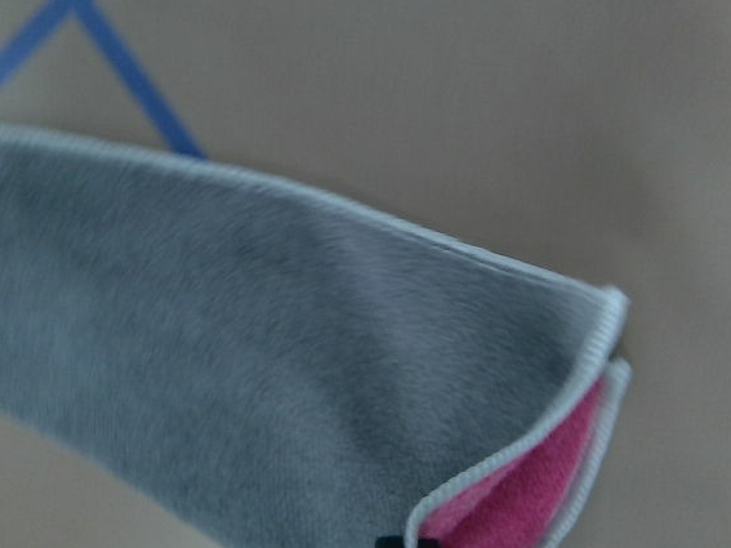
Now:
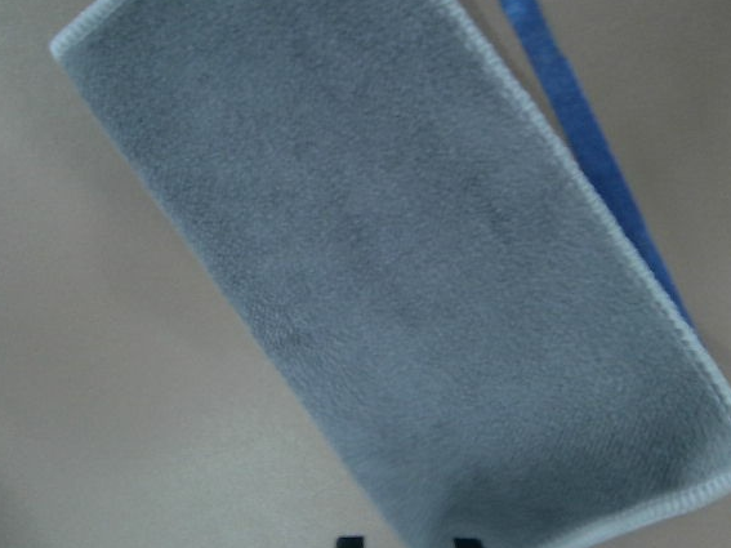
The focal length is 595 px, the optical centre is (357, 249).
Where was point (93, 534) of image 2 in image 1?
out of view
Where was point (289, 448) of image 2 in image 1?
out of view
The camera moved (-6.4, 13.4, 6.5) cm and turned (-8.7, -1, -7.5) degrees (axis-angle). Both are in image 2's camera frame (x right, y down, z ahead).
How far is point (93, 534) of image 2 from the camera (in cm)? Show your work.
Same point in image 1: out of view, so can't triangulate
Depth ~ 29.9 cm
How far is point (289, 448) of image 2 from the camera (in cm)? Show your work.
Same point in image 1: out of view, so can't triangulate
Depth ~ 25.3 cm
